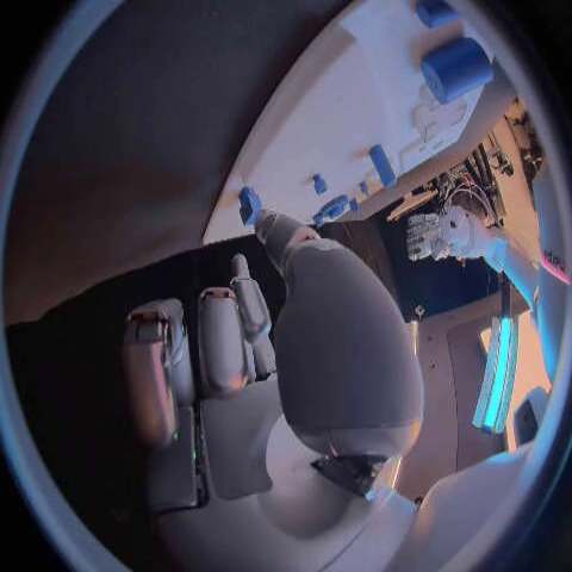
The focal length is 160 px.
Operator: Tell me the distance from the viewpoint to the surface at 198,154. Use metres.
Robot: I'd estimate 0.084 m.
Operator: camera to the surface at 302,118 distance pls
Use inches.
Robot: Its depth is about 2.9 in.
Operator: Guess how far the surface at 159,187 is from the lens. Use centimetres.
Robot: 8.7 cm or so.
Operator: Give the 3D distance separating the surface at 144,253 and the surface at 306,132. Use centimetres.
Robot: Best guess: 18.8 cm.
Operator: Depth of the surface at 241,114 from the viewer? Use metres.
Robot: 0.074 m, roughly.
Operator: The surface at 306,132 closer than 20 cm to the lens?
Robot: Yes
